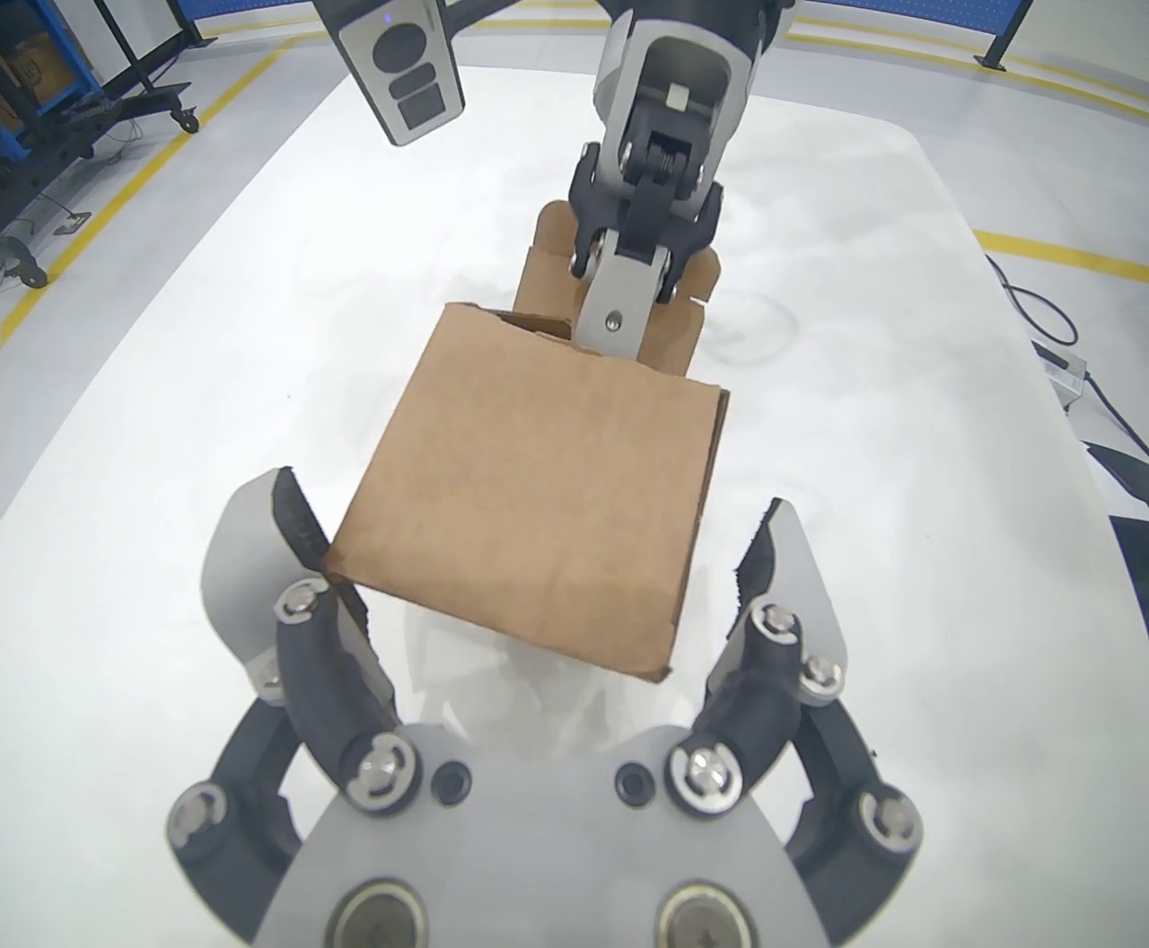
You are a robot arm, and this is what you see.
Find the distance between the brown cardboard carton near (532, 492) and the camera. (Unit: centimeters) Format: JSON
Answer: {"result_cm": 11.7}
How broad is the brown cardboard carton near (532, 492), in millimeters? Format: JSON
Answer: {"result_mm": 89}
